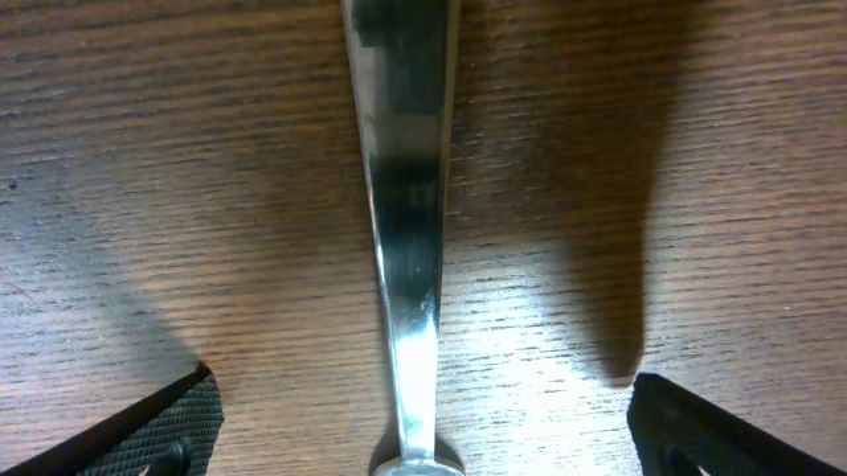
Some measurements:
Input: sideways offset the shiny metal spoon at column 401, row 31 vs gripper
Output: 0.2 cm to the left
Input: Would you say the end effector should go up or down, in its camera view, to point directly at the shiny metal spoon at column 401, row 31?
A) up B) down
Output: A
Input: Guess how far the shiny metal spoon at column 401, row 31 is from the lens.
A) 14.4 cm B) 6.1 cm C) 9.4 cm
Output: B
